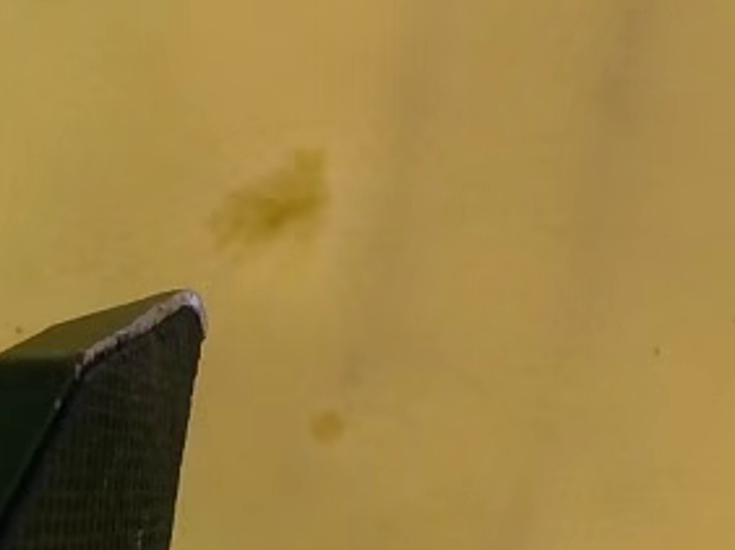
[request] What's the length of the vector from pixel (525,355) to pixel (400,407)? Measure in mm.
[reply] Around 19 mm, point to point.
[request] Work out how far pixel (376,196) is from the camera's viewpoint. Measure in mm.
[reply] Around 150 mm.
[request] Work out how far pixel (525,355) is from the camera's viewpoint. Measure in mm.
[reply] 145 mm from the camera.
